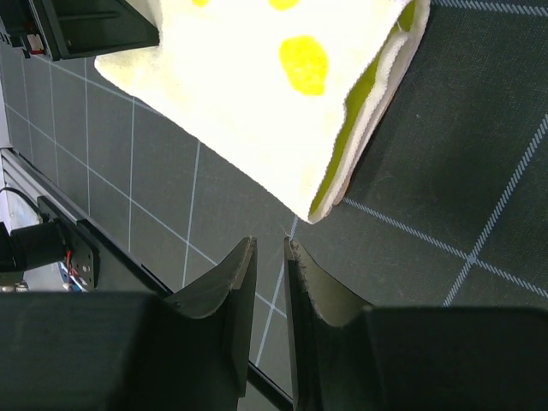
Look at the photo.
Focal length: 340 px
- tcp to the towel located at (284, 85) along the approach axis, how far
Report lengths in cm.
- 9.5 centimetres
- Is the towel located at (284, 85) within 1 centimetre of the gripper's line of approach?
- No
